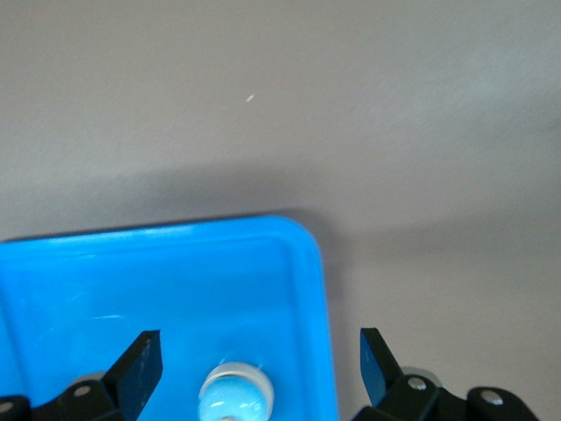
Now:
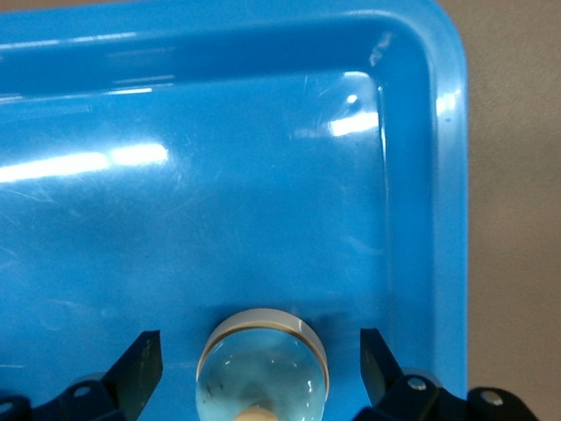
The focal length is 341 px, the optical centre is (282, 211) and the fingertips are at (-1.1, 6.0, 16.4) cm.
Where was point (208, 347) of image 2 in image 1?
[205, 384]
